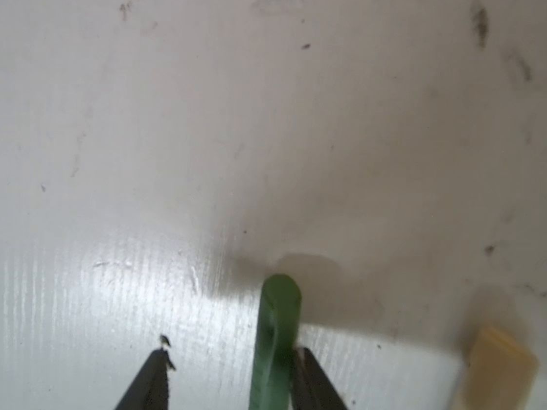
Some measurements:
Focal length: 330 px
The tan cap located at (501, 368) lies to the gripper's right.
